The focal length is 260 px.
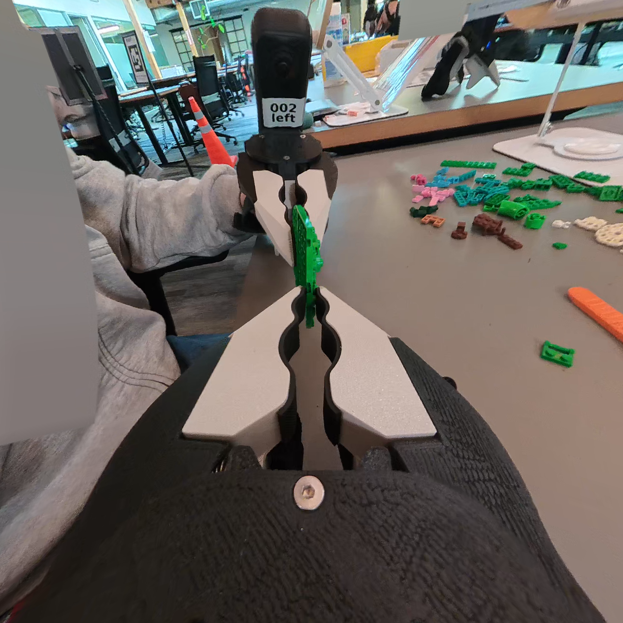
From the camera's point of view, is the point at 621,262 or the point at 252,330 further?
the point at 621,262

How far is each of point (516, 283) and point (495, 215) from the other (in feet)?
0.420

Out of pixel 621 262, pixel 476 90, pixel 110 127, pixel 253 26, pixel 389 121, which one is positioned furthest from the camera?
pixel 110 127

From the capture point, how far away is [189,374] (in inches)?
3.17

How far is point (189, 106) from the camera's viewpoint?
3.602 m

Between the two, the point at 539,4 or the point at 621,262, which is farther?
the point at 539,4

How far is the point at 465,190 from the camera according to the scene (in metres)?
0.356

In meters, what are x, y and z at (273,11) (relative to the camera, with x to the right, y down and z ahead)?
(-0.027, -0.210, 0.183)

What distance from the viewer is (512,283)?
23.5 centimetres

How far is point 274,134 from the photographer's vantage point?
25.7 centimetres

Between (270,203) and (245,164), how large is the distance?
5.8cm

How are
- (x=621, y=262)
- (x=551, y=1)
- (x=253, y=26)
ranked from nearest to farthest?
(x=253, y=26) → (x=621, y=262) → (x=551, y=1)

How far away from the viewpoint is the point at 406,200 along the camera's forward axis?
0.373 metres

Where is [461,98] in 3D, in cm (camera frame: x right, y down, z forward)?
(32.3, -45.7, 56.1)

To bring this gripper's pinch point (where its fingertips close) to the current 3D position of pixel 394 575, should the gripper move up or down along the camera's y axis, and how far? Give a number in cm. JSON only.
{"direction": "down", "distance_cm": 5.4}

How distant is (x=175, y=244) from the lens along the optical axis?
0.357 meters

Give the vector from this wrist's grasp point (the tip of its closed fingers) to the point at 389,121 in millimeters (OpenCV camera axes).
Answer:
(154, -359, 361)

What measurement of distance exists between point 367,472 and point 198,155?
188.38 inches

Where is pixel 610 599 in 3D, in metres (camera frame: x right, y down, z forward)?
(0.122, 0.117, 0.106)

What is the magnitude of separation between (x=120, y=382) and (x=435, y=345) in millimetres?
295

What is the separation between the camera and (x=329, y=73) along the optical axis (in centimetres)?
101.0

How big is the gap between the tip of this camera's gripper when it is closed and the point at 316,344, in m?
0.077

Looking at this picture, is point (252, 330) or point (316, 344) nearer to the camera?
point (252, 330)

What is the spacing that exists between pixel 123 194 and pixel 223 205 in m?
0.132

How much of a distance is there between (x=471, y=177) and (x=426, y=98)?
1.229 ft

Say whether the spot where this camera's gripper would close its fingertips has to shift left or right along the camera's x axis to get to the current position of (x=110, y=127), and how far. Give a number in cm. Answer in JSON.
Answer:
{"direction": "left", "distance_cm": 123.7}

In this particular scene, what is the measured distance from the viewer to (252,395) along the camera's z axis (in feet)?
0.242
